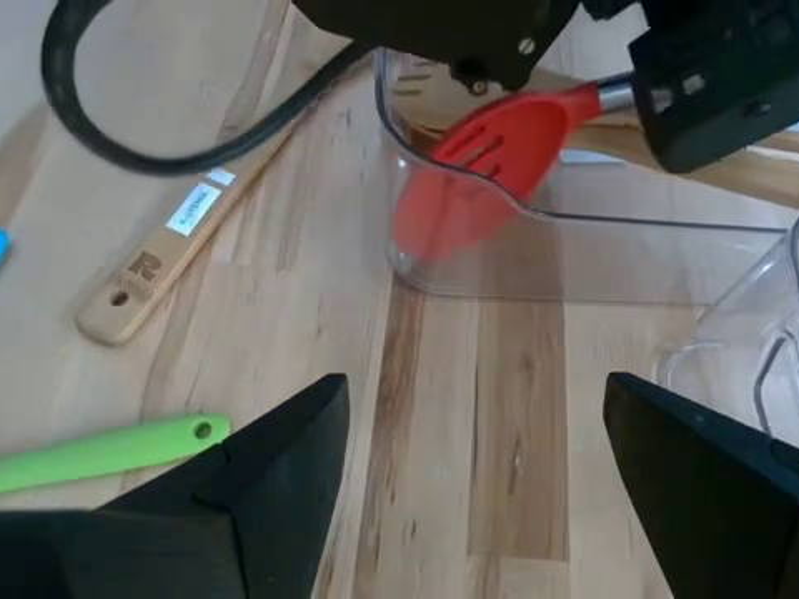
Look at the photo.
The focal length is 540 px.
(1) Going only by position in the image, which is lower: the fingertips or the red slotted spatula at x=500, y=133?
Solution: The fingertips.
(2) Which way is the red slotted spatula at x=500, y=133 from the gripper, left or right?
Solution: Right!
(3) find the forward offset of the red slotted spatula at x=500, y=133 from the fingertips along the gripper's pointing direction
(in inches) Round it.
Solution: Approx. 5 in.
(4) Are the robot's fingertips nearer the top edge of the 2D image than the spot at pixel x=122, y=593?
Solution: Yes.
